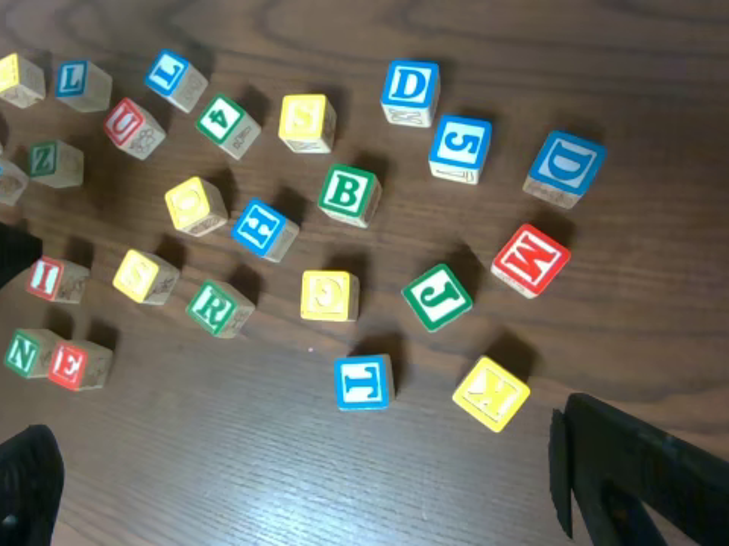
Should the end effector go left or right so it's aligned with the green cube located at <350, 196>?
Should be right.
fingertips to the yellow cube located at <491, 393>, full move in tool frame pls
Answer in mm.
It's 107 millimetres to the right, 100 millimetres down and 144 millimetres forward.
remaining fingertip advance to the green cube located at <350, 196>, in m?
0.228 metres from the fingertips.
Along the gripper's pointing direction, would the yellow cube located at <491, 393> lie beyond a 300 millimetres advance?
no
